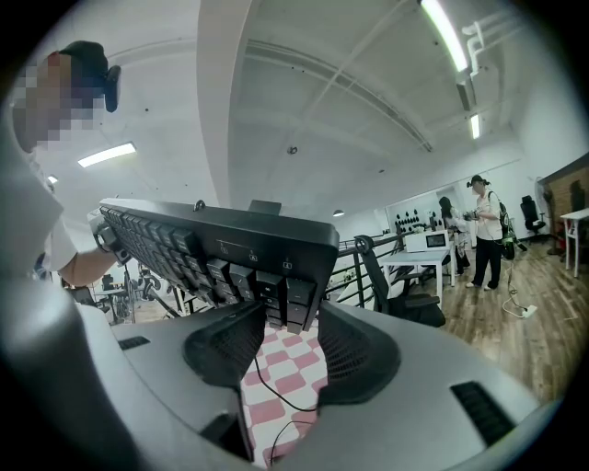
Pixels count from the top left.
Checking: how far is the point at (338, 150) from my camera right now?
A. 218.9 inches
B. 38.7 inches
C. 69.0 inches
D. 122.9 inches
D
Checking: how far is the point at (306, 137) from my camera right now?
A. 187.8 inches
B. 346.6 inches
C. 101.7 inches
C
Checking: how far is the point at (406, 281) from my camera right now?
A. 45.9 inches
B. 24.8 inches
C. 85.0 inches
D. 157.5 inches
A
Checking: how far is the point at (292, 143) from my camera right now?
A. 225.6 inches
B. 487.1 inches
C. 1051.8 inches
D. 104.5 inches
D
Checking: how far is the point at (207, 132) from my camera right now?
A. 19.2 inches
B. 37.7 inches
B
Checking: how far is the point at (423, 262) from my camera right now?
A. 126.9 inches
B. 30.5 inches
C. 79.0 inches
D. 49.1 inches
D
